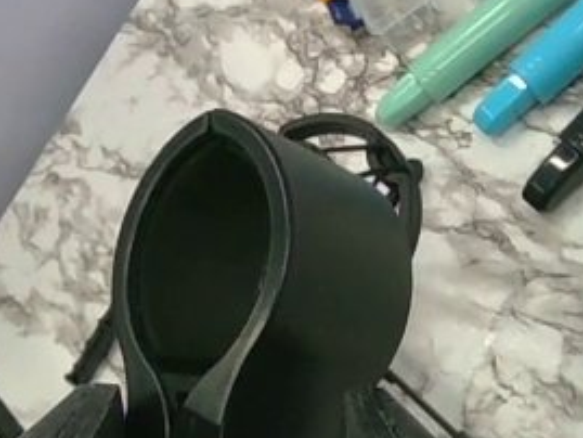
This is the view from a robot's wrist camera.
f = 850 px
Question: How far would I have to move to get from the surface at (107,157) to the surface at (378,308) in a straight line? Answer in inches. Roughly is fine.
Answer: 25 inches

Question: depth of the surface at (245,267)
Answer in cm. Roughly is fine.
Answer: 17 centimeters

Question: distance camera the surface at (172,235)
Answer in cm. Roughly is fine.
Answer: 16 centimeters

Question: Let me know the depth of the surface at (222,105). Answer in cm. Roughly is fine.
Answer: 70 centimeters

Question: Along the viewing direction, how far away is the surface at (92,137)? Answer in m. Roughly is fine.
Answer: 0.79 meters

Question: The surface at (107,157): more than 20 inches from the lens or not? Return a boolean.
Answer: true

